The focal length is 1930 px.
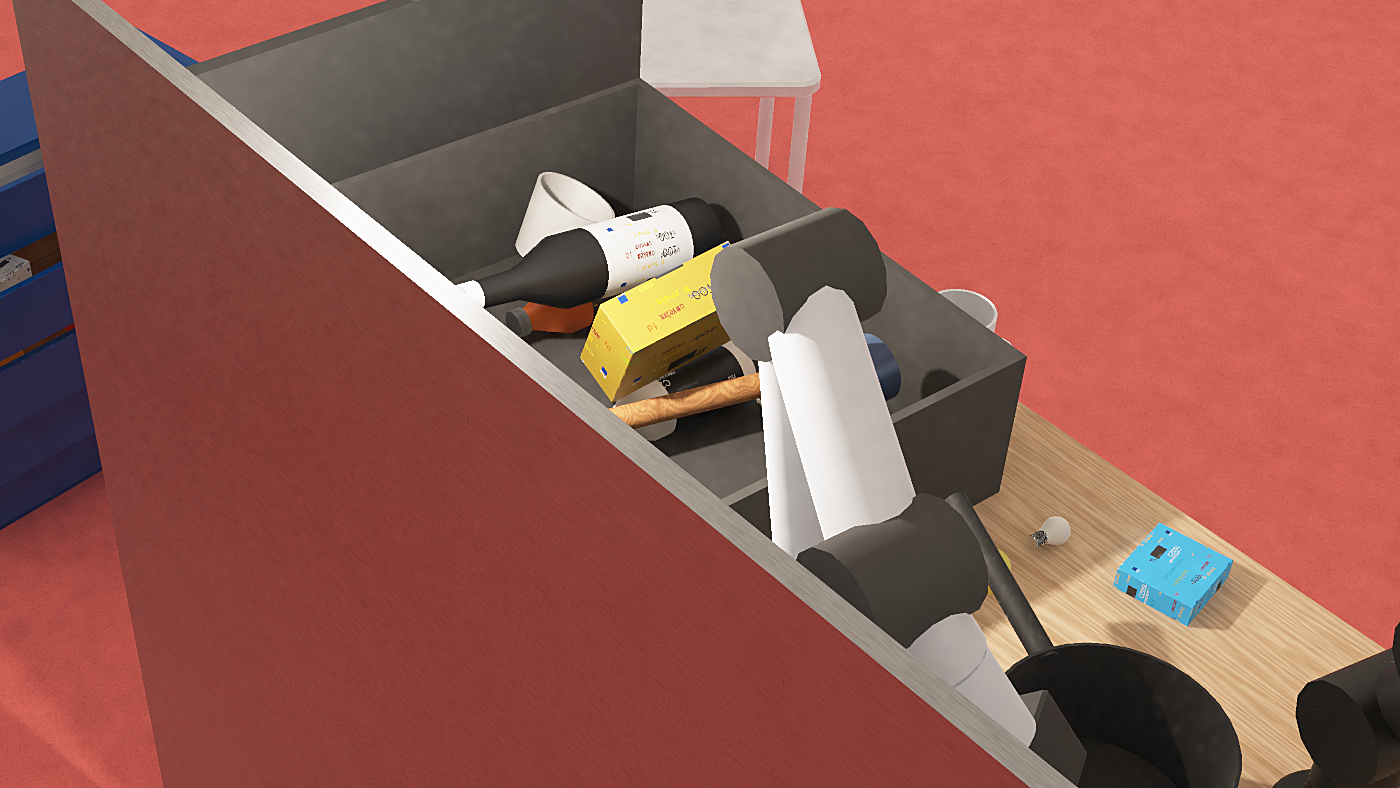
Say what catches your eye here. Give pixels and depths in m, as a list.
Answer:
- bottle (603, 257): 1.926 m

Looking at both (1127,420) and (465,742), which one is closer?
(465,742)

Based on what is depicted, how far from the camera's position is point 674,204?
2.01 metres

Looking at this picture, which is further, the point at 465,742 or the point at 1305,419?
the point at 1305,419

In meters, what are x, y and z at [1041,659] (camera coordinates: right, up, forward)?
(0.279, -0.217, 1.571)

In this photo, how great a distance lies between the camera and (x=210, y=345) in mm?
1686

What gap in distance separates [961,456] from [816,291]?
526mm

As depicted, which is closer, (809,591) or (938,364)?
(809,591)

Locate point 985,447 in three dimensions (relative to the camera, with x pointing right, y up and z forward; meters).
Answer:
(0.271, -0.051, 1.824)

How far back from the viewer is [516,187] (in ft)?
6.86

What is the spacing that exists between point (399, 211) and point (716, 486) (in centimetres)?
45.2

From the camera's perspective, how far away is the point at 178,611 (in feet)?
6.81

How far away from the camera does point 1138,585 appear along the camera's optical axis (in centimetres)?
177.4

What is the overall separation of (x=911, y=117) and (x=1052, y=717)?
2.92 metres

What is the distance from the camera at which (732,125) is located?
4.04 metres

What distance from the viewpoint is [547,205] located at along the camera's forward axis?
6.534 feet

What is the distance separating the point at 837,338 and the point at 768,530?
1.294 feet

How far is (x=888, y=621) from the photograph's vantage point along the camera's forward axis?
1.19 metres
